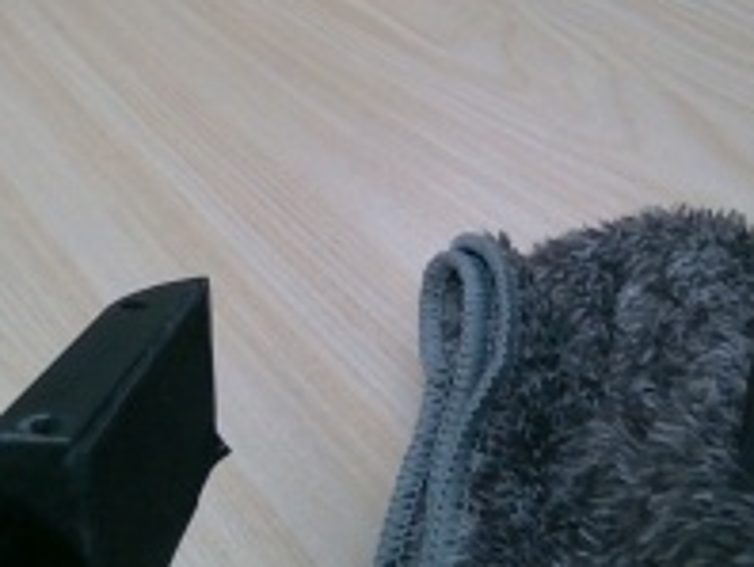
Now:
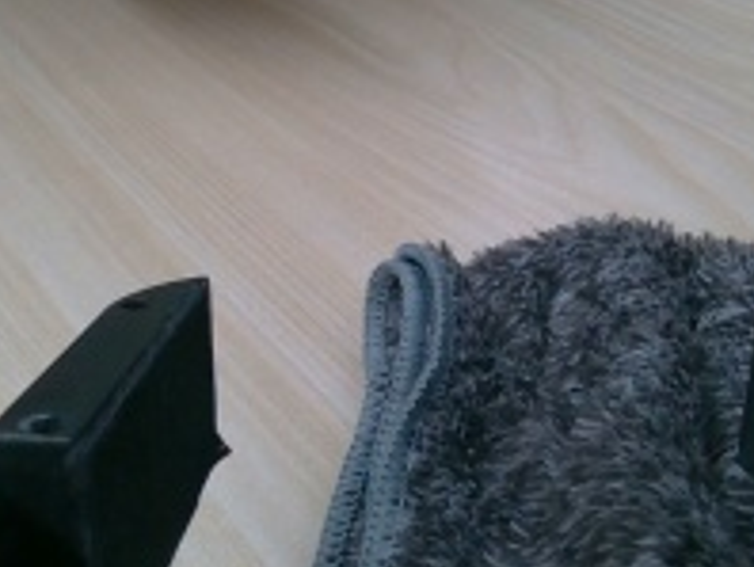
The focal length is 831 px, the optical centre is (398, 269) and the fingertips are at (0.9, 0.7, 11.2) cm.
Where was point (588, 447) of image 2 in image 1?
[671, 453]
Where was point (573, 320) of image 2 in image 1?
[640, 316]
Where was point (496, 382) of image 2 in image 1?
[562, 380]
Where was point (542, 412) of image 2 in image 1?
[611, 413]
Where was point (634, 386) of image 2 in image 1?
[718, 389]
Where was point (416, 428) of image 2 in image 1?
[481, 428]
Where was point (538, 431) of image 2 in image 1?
[608, 433]
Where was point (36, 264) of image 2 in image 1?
[77, 252]
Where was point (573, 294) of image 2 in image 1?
[640, 288]
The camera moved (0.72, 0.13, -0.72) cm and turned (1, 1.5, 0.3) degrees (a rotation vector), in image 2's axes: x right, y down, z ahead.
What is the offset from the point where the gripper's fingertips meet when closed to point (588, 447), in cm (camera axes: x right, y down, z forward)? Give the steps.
In image 1: (671, 453)
Lens distortion: small
With the camera's turn undone = (671, 453) rotated by (-1, -1.5, -0.3) degrees = (649, 465)
Parallax in x = 649 - 588 = 61 px
Pixels from centre = 649 - 398 = 251 px
Depth = (focal length × move right - pixels from centre × move ahead) / parallax = (831 × 0.72 - 251 × (-0.72)) / 61 = (598.32 - (-180.72)) / 61 = 779.04 / 61 = 12.8 cm
Right of the camera = (x - centre x) × depth / focal length = (588 - 398) × 12.8 / 831 = 2.9 cm
Down from the camera = (y - centre y) × depth / focal length = (447 - 269) × 12.8 / 831 = 2.7 cm
Offset = (right, down, depth) - fingertips = (2.9, 2.7, 12.8) - (0.9, 0.7, 11.2) = (2.0, 2.0, 1.6) cm
Between the fingers? no
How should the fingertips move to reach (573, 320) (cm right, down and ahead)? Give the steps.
In image 1: (640, 316)
Lens distortion: small
With the camera's turn undone = (640, 316) rotated by (-1, -1.5, -0.3) degrees = (617, 329)
Parallax in x = 617 - 573 = 44 px
Pixels from centre = 617 - 398 = 219 px
Depth = (focal length × move right - pixels from centre × move ahead) / parallax = (831 × 0.72 - 219 × (-0.72)) / 44 = (598.32 - (-157.68)) / 44 = 756 / 44 = 17.2 cm
Right of the camera = (x - centre x) × depth / focal length = (573 - 398) × 17.2 / 831 = 3.6 cm
Down from the camera = (y - centre y) × depth / focal length = (320 - 269) × 17.2 / 831 = 1.1 cm
Offset = (right, down, depth) - fingertips = (3.6, 1.1, 17.2) - (0.9, 0.7, 11.2) = (2.7, 0.4, 6.0) cm
Between the fingers? no
